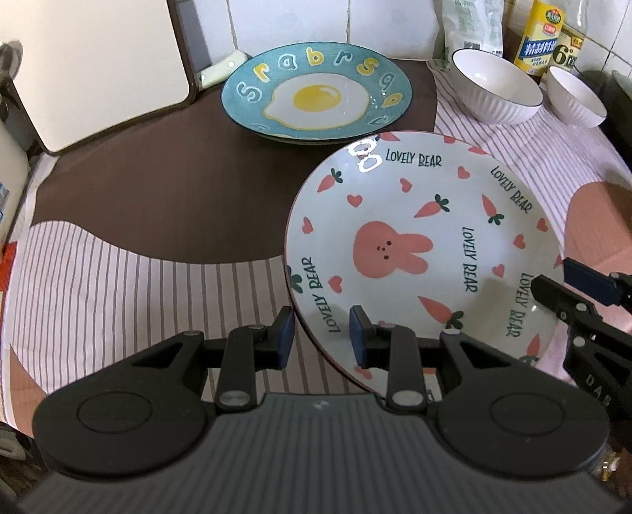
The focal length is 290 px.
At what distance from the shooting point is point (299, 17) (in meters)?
0.282

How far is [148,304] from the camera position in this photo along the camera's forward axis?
20.5cm

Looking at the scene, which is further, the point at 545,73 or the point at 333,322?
the point at 545,73

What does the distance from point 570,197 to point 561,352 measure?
0.178m

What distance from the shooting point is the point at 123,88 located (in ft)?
0.828

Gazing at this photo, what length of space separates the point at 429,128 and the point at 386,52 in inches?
6.46

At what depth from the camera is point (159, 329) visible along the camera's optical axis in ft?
0.645

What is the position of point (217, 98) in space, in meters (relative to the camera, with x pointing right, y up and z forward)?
(-0.115, 0.171, 0.297)

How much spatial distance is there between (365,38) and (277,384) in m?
0.402

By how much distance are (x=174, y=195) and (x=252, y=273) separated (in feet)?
0.361

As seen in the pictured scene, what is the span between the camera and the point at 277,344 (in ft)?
0.318

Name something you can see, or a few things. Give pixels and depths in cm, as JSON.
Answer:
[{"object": "egg plate", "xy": [316, 96], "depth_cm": 29.1}, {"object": "rabbit plate", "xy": [419, 237], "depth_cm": 20.6}]

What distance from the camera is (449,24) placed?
0.280m

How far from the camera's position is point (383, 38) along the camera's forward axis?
0.320 m

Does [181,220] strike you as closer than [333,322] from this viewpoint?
No

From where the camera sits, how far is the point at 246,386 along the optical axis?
2.60 inches

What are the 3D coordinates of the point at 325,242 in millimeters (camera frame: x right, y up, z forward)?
(5, 4, 189)

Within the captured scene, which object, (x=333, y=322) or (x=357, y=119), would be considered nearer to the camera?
(x=333, y=322)
